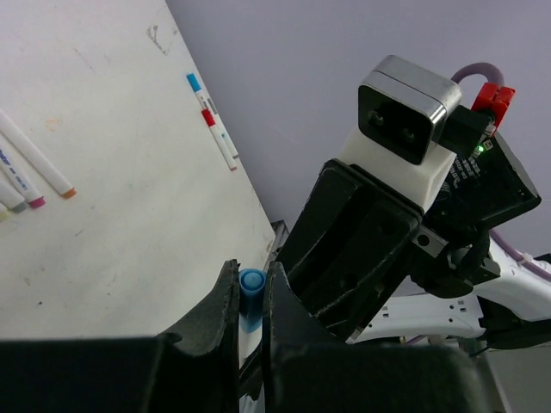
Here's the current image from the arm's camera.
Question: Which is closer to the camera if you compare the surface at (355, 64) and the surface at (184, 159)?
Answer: the surface at (184, 159)

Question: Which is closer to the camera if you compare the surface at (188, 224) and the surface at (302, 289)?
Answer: the surface at (302, 289)

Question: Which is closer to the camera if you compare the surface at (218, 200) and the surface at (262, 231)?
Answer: the surface at (218, 200)

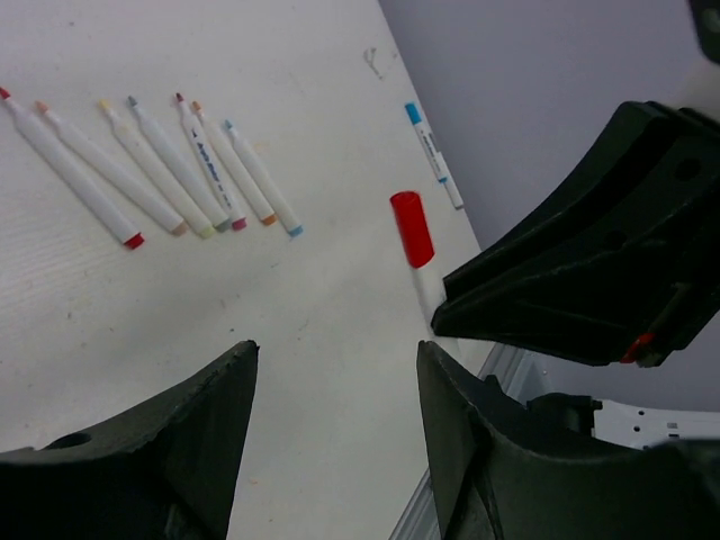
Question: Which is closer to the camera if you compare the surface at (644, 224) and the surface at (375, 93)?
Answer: the surface at (644, 224)

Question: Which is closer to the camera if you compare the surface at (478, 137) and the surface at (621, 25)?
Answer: the surface at (621, 25)

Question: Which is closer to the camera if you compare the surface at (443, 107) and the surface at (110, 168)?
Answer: the surface at (110, 168)

